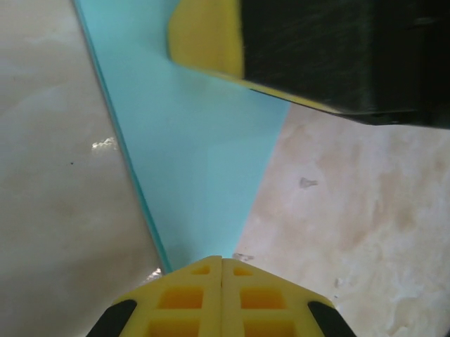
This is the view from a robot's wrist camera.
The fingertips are 1 inch off the table.
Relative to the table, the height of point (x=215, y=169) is 0 inches.
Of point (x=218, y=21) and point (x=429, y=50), point (x=429, y=50) is higher.
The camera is 4 inches above the table.
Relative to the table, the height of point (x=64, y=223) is 0 inches.
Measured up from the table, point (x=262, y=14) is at 2 inches.
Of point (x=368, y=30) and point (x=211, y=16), point (x=368, y=30) is higher.
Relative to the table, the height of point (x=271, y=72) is 2 inches.
